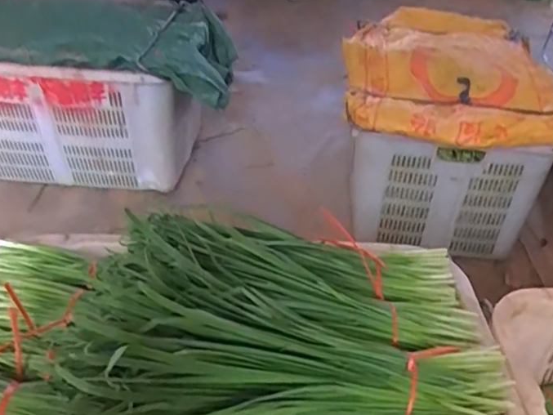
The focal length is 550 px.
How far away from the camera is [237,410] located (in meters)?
0.504

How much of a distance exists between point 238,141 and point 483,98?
645 mm

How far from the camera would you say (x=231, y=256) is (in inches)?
25.65

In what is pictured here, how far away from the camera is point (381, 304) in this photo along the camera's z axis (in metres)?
0.672

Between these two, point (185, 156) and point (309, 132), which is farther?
point (309, 132)

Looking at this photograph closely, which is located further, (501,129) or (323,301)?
(501,129)

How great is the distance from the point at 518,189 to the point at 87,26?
2.946 ft

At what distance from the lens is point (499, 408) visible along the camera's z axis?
0.583m

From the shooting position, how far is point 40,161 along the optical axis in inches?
46.63

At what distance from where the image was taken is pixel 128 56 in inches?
41.73

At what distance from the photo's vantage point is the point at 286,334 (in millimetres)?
568

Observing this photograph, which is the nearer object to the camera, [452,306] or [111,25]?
[452,306]

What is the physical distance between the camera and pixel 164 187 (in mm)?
1295

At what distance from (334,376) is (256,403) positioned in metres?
0.087

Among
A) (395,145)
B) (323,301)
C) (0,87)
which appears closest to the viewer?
(323,301)

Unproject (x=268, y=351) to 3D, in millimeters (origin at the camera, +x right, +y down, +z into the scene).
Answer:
(-8, 143, 544)

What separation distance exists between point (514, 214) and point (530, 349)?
503mm

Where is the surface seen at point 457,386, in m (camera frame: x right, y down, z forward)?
(0.193, 0.191, 0.576)

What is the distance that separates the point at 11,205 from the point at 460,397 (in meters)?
1.016

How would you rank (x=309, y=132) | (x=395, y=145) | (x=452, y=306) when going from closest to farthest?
(x=452, y=306) < (x=395, y=145) < (x=309, y=132)

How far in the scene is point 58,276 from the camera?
2.291ft

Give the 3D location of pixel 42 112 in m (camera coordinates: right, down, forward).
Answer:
(-0.446, -0.181, 1.075)

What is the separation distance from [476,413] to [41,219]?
1011 mm
